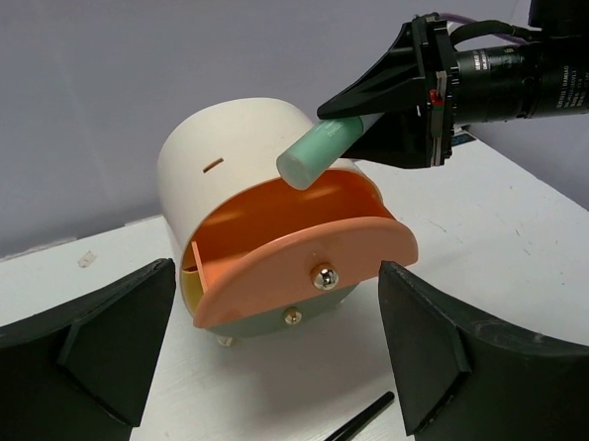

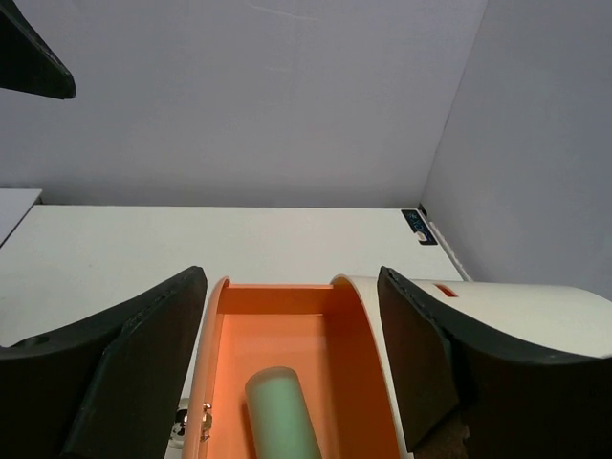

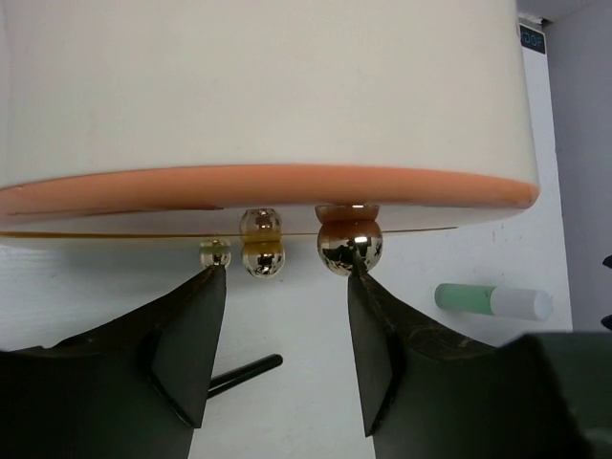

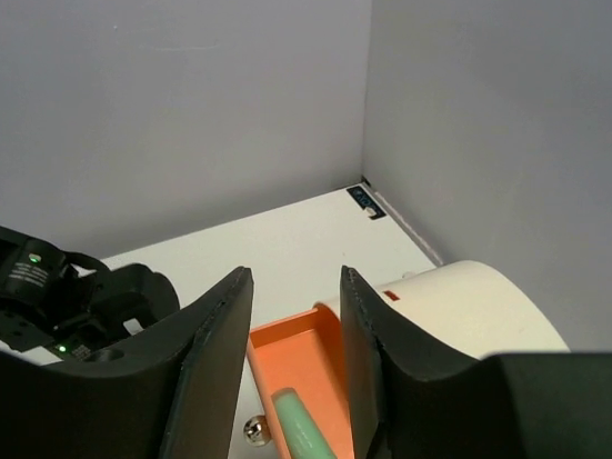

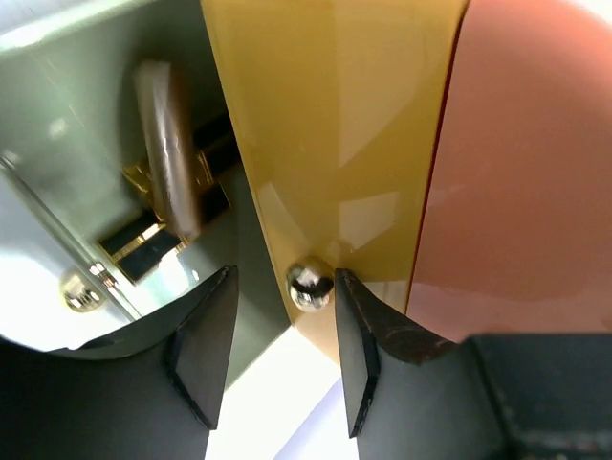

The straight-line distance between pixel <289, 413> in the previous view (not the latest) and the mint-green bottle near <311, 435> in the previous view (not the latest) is 27 mm.
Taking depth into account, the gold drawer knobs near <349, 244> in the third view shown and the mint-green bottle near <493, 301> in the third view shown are 324 mm apart.
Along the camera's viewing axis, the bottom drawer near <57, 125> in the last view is 181 mm out.
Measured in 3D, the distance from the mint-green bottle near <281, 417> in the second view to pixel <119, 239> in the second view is 479 mm.
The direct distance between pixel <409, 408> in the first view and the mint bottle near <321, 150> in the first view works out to 201 mm.
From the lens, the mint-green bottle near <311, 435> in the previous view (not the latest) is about 335 mm away.
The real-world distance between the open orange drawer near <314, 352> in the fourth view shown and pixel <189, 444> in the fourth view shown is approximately 354 mm.
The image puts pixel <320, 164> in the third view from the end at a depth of 82 mm.
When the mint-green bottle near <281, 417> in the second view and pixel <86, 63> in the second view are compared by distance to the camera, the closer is the mint-green bottle near <281, 417> in the second view.
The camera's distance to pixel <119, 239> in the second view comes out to 585 mm.
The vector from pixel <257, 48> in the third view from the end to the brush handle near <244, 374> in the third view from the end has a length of 292 mm.
